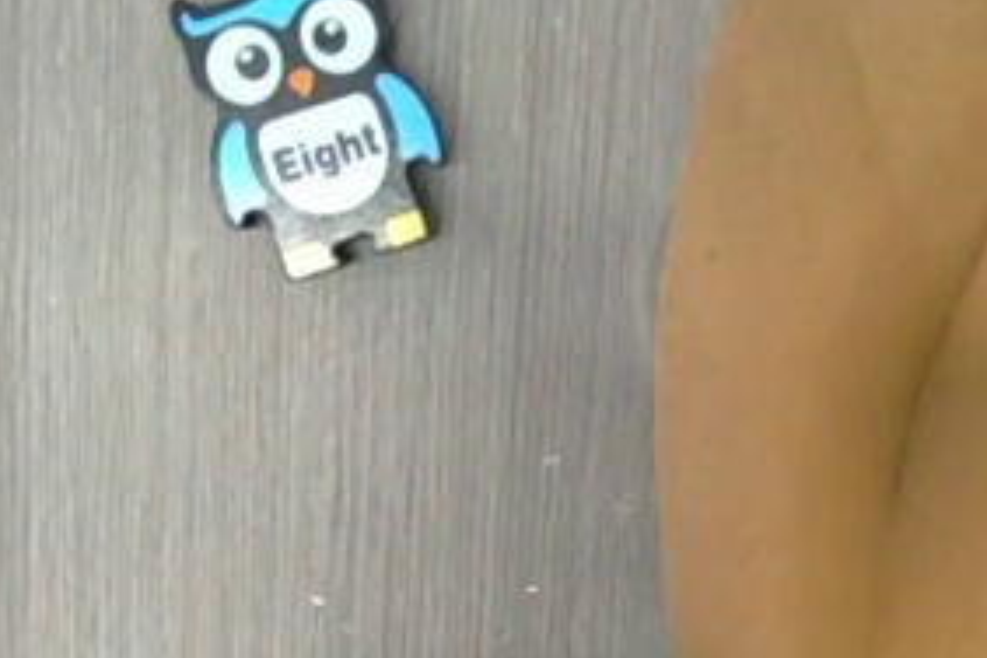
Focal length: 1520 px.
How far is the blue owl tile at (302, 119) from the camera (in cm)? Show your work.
Actual span ≈ 4.9 cm
Endpoints: (214, 147), (415, 84)
Span in pixels = √((415 - 214)² + (147 - 84)²) = 211 px
Distance from the camera = focal length × actual span / span in pixels = 1520 × 4.9 / 211 = 35.3 cm
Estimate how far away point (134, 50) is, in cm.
36.7
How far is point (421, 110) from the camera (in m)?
0.356
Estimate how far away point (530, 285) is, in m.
0.383
